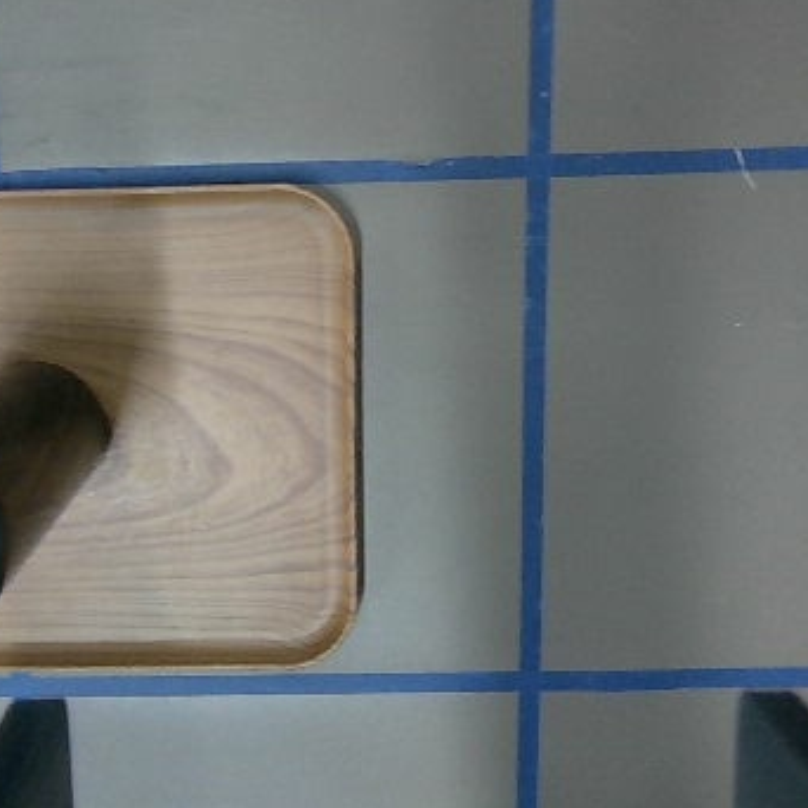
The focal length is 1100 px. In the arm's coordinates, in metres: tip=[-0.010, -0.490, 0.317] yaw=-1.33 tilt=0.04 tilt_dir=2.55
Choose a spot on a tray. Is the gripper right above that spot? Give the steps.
Tray: pixel (202, 303)
Where the gripper would land: (364, 352)
Offset right in the picture ≈ -0.073 m
Offset up in the picture ≈ 0.024 m
Picture right, in the arm's axes = (cos(yaw), sin(yaw)) = (cos(-1.33), sin(-1.33)) = (0.238, -0.971)
Picture up, in the arm's axes = (-sin(yaw), cos(yaw)) = (0.971, 0.238)
Move = offset right · picture right + offset up · picture up = -0.073 · (0.238, -0.971) + 0.024 · (0.971, 0.238) = (0.006, 0.077) m
New position = tip + move = (-0.010, -0.490) + (0.006, 0.077) = (-0.004, -0.413) m
Length of the move = √(0.006² + 0.077²) = 0.077 m
Lined up (within 0.02 m)? 0.077 ≥ 0.02, so no
